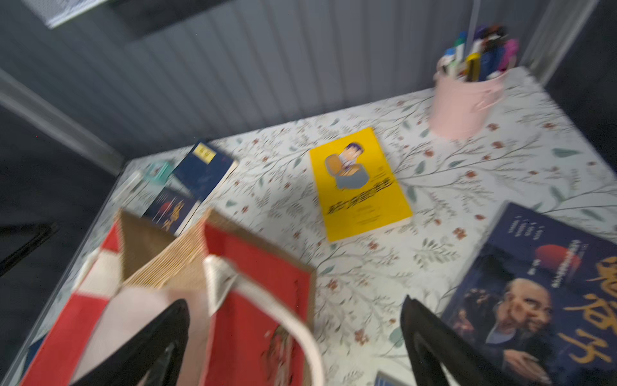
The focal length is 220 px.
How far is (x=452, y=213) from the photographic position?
1.143 feet

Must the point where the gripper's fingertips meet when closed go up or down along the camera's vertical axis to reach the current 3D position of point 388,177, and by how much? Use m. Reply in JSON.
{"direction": "up", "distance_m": 0.071}

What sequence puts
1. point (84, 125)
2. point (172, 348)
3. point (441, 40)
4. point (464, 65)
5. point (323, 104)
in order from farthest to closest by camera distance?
point (84, 125)
point (323, 104)
point (441, 40)
point (464, 65)
point (172, 348)

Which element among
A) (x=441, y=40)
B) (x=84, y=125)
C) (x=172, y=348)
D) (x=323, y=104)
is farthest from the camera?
(x=84, y=125)

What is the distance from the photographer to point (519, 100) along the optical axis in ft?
1.33

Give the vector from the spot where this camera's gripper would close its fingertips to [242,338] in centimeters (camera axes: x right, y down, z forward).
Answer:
(-4.8, 6.5, 8.5)

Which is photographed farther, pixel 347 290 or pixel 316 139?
pixel 316 139

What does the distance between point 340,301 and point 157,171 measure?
0.59m

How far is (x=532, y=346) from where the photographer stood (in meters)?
0.24

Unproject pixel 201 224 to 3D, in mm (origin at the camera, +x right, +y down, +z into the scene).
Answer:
(-84, 28, 187)

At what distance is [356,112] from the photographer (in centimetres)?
52.7

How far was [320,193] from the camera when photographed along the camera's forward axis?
17.04 inches

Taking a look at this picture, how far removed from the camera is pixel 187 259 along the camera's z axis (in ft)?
0.67

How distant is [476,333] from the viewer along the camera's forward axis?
26.3 cm

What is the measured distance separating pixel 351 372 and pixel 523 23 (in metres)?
0.61

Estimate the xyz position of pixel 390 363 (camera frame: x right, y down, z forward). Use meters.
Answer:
(0.121, 0.213, 0.285)

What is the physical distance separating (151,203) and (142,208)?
5.0 centimetres

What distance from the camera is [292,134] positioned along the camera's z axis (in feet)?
1.83

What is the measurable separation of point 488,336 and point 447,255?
0.320ft

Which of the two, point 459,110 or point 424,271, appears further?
point 459,110

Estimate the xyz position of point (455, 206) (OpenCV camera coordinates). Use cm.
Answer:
(25.5, 2.5, 35.3)

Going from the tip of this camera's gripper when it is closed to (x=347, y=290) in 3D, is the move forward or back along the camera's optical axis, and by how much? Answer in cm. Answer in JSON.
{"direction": "forward", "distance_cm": 24.8}

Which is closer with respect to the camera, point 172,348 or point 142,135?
point 172,348

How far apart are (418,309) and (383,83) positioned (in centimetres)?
51.0

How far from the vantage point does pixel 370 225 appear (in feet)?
1.20

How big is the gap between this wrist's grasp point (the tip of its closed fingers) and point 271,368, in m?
0.16

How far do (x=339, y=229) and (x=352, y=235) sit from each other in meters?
0.02
